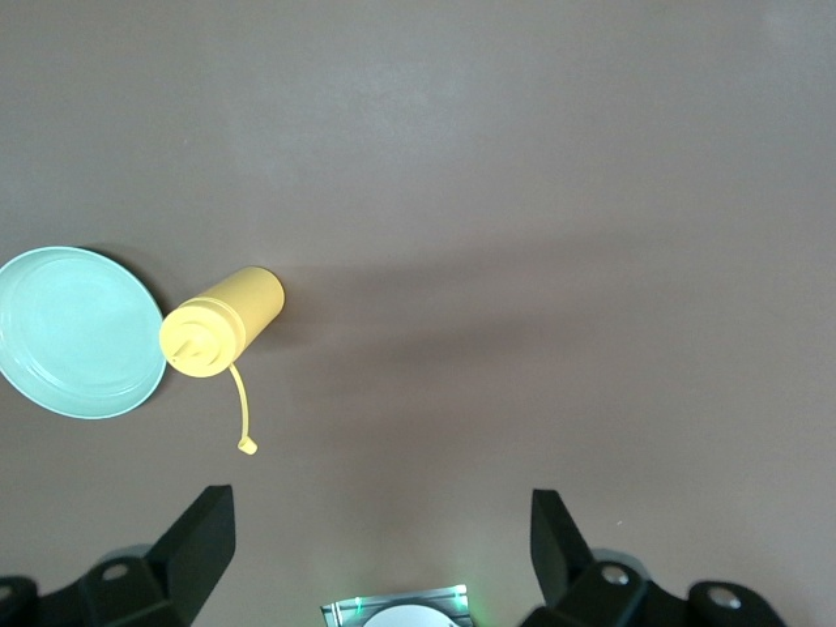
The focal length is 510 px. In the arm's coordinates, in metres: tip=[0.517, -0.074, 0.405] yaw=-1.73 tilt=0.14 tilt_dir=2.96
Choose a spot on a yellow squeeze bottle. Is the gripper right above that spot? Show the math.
Yellow squeeze bottle: pixel (210, 329)
Spot straight below the gripper: (408, 277)
Gap right in the image ≈ -0.153 m
Gap up in the image ≈ -0.009 m
Image right, in the arm's axes = (cos(yaw), sin(yaw)) = (cos(-1.73), sin(-1.73)) = (-0.159, -0.987)
Image up, in the arm's axes = (-sin(yaw), cos(yaw)) = (0.987, -0.159)
Move = gap right * image right + gap up * image up = -0.153 * (-0.159, -0.987) + (-0.009) * (0.987, -0.159) = (0.015, 0.152) m
Goal = tip + move = (0.517, -0.074) + (0.015, 0.152) = (0.532, 0.078) m
Distance to move = sqrt(0.015^2 + 0.152^2) = 0.153 m
Lined up (within 0.02 m)? 0.153 >= 0.02, so no
